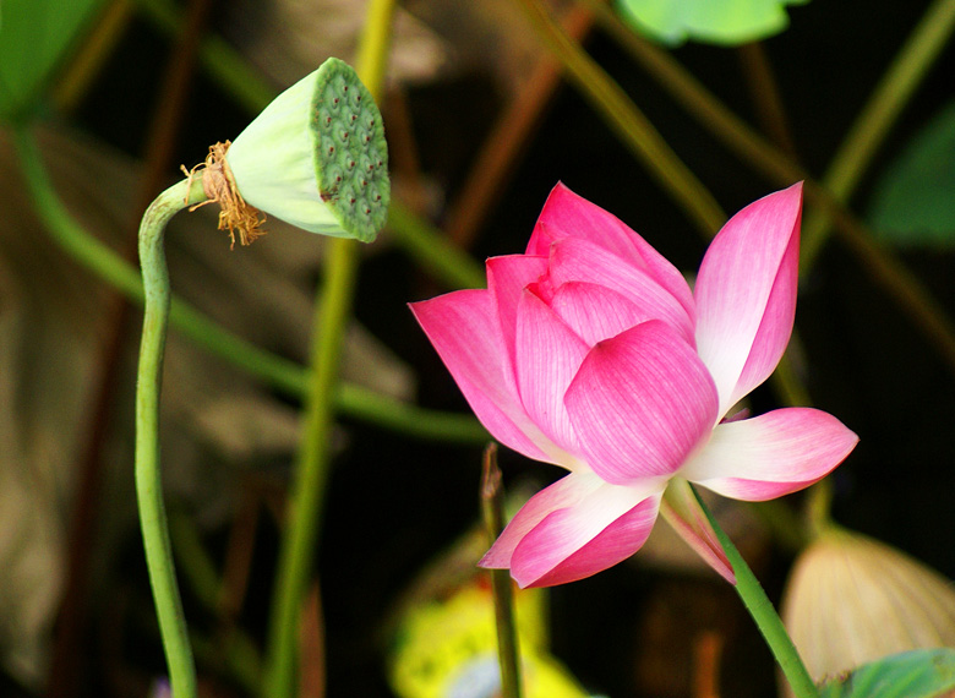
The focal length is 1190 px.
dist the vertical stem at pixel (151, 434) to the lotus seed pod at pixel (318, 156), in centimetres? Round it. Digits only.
14
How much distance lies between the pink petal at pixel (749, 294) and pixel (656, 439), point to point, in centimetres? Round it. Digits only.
9
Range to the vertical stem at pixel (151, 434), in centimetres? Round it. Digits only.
51
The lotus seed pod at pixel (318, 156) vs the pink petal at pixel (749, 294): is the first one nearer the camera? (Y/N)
Y.
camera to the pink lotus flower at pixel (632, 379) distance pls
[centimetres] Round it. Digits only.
51
